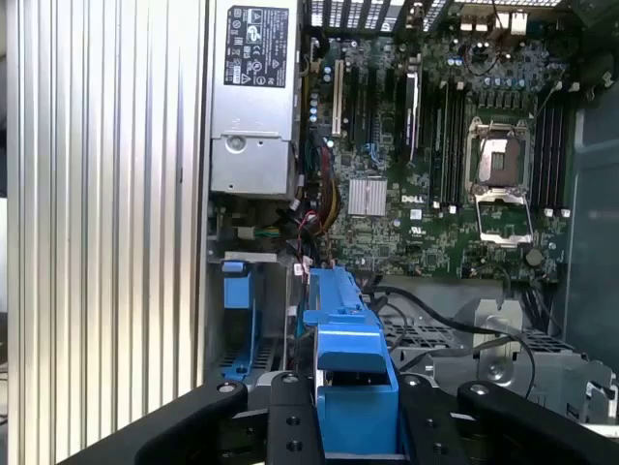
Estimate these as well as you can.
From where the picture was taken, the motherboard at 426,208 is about forty-seven centimetres away.
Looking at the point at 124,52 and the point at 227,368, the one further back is the point at 124,52.
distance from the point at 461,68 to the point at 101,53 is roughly forty-five centimetres
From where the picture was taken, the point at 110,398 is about fifty centimetres away.
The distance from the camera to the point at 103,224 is fifty centimetres.
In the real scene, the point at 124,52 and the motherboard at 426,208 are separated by forty-three centimetres, point to point.
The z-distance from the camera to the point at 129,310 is fifty-one centimetres.
